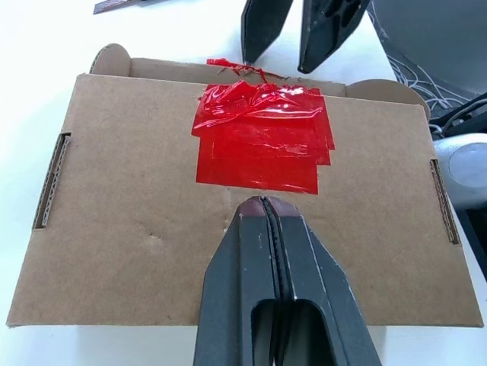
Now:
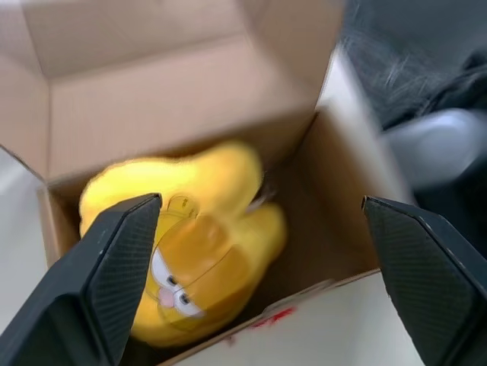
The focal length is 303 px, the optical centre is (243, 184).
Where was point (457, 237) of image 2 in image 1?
on the gripper
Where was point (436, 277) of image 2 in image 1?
on the gripper
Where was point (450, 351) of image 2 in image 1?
on the gripper
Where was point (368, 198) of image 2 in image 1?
on the gripper
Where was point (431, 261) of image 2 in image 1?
on the gripper
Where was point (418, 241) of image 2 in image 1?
on the gripper
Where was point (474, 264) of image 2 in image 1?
on the gripper
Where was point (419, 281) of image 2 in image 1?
on the gripper
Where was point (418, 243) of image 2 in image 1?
on the gripper
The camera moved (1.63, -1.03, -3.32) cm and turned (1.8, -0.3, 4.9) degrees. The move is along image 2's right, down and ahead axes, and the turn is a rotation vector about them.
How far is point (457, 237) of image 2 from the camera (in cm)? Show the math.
In image 1: it moves with the camera, so can't triangulate
Depth ≈ 6.8 cm
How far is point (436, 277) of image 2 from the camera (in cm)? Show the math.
In image 1: it moves with the camera, so can't triangulate
Depth ≈ 6.6 cm
